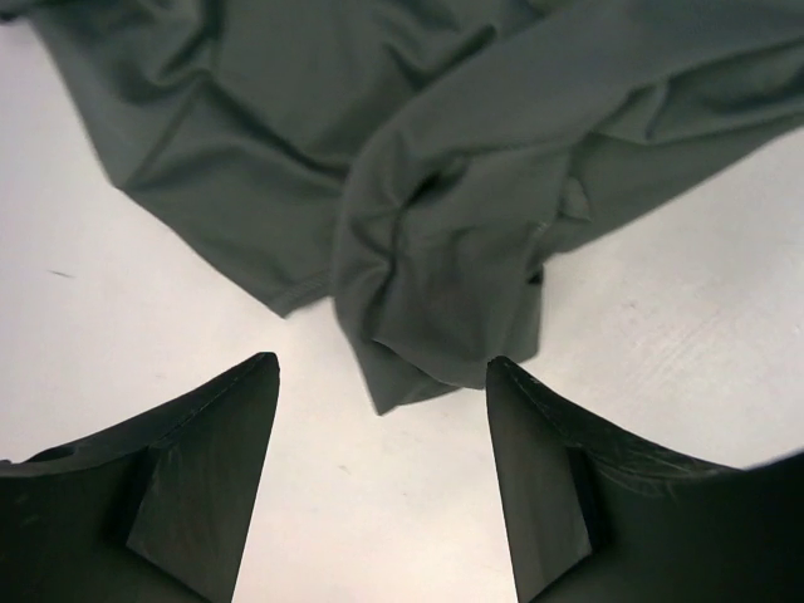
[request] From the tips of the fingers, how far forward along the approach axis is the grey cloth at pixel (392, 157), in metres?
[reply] 0.093 metres
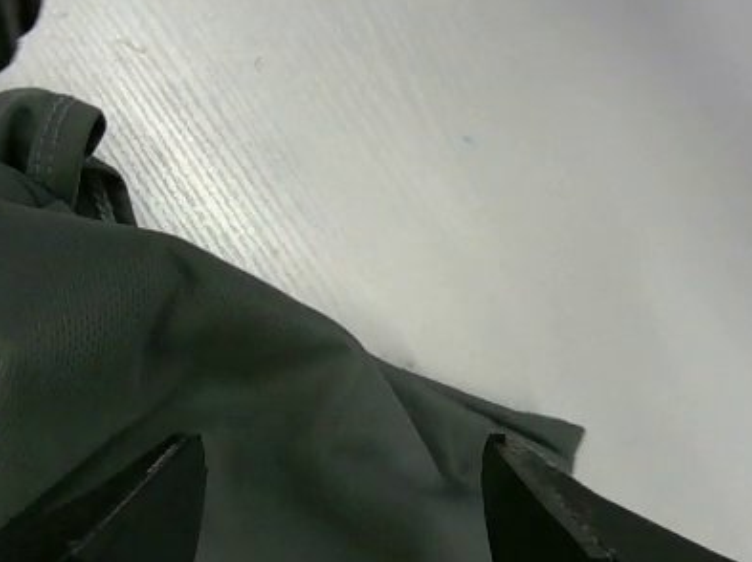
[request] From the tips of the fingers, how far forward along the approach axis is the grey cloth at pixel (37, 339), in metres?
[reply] 0.013 metres
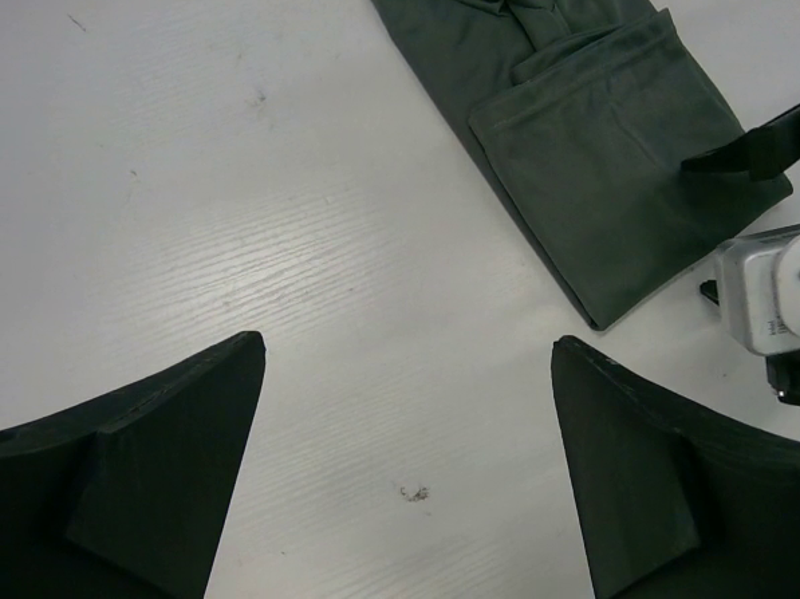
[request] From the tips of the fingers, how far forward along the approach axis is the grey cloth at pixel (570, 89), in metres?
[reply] 0.255 metres
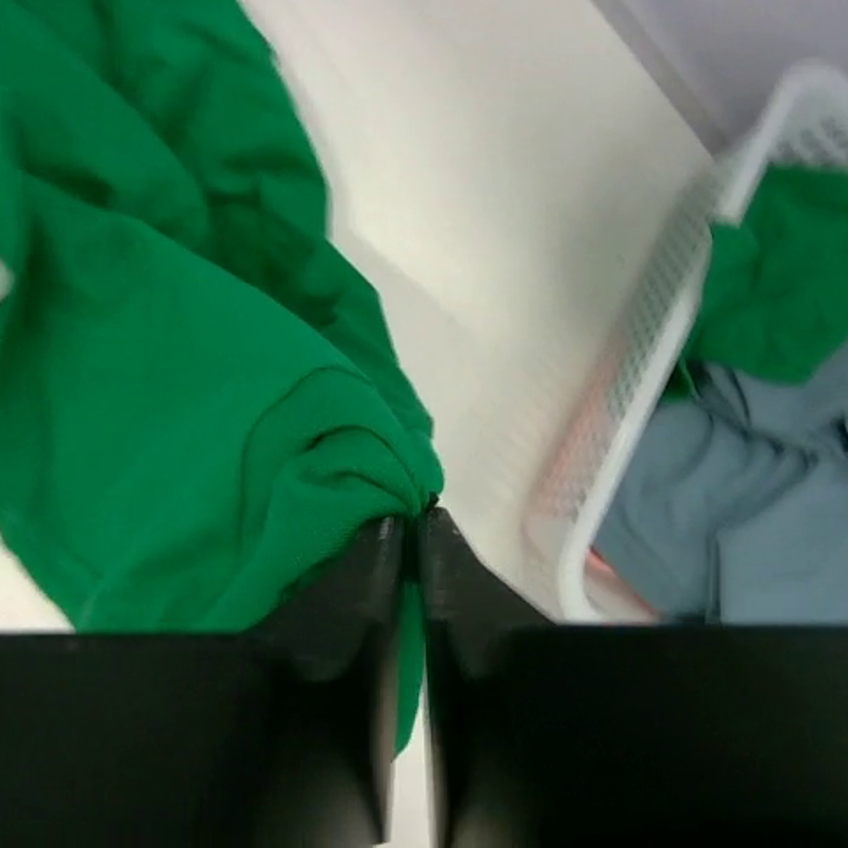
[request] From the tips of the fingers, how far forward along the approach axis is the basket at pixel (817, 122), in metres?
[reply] 0.308 metres
